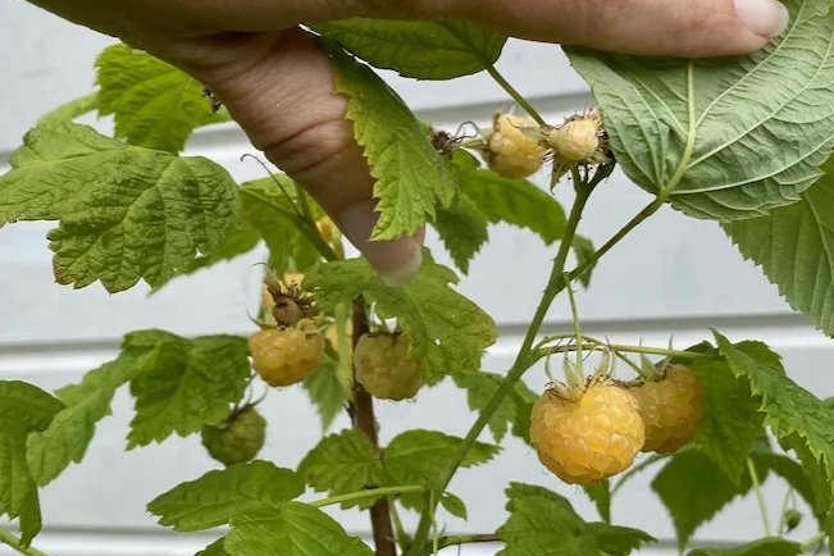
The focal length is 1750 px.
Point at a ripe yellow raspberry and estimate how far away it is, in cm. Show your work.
Position in the image: (586, 432)
Edges: (531, 437), (645, 428)
Apparent size = √((645 - 531)² + (437 - 428)²) = 114 px
True size ≈ 2.1 cm
Distance = focal length × true size / apparent size = 1750 × 2.1 / 114 = 32.2 cm
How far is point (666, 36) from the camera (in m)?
0.32
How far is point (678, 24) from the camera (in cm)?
31.5
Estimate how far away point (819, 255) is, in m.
0.33
